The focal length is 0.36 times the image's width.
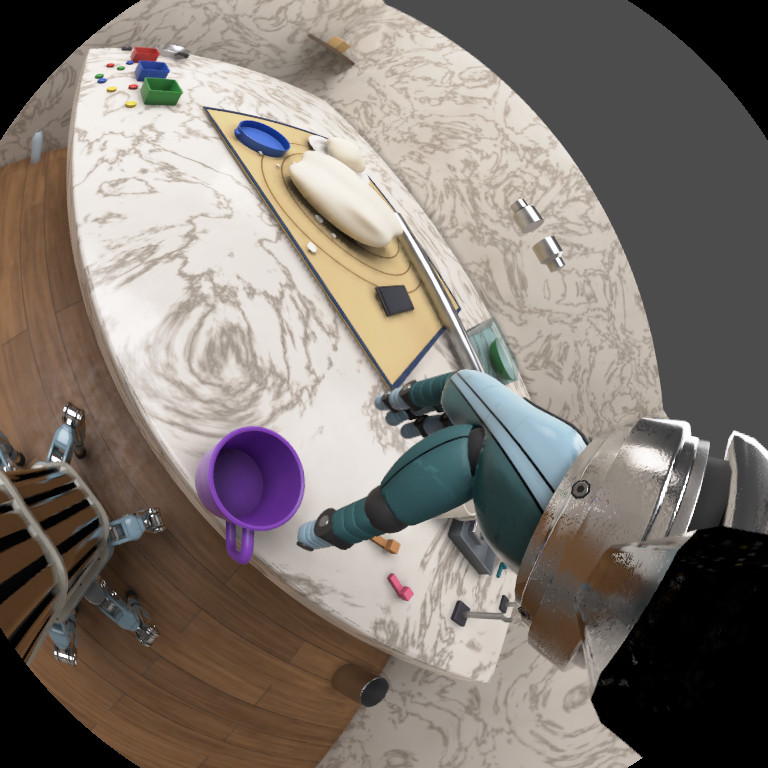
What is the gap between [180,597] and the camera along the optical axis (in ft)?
1.77

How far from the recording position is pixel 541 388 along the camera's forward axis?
1.61 meters

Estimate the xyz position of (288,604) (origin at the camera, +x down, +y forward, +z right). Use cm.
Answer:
(89.2, 80.9, -38.6)

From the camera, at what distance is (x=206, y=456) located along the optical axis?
0.676 ft

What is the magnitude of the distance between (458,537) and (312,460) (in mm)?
360

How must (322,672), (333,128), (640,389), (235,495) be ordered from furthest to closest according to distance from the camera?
(640,389)
(333,128)
(322,672)
(235,495)

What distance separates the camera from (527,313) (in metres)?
1.44

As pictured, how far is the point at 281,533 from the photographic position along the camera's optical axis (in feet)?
0.92

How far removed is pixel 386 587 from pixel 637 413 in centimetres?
200.5

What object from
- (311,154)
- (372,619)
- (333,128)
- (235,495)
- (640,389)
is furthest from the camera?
(640,389)

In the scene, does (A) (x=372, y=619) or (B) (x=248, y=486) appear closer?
(B) (x=248, y=486)

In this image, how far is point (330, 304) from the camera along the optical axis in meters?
0.49

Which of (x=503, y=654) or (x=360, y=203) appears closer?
(x=360, y=203)

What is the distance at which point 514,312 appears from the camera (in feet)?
4.84

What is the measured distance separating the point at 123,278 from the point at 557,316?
5.875 ft

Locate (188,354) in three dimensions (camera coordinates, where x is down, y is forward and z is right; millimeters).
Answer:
(-35, 269, -234)

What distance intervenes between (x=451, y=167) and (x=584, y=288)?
1.03 meters

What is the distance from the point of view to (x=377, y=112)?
1.14 meters

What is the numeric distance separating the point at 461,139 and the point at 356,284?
1.39 metres

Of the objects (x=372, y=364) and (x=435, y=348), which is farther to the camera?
(x=435, y=348)

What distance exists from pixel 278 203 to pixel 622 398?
207.4 centimetres

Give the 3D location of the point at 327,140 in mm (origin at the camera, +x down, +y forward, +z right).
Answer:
(-904, 719, -210)

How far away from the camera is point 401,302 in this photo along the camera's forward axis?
2.158 ft
